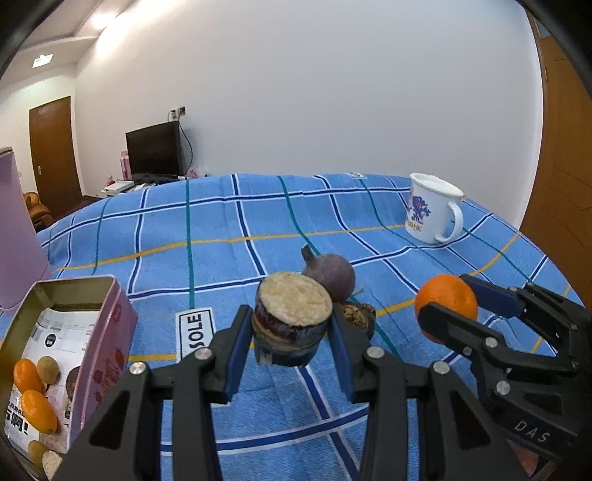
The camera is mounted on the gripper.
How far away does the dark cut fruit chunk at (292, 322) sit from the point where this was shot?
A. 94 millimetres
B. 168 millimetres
A

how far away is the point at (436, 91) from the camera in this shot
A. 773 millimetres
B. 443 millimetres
A

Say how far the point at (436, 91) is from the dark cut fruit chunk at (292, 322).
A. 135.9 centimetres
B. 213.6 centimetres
A

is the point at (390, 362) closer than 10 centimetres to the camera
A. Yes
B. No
A

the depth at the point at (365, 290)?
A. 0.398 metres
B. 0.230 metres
B

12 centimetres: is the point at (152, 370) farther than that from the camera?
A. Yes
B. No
B

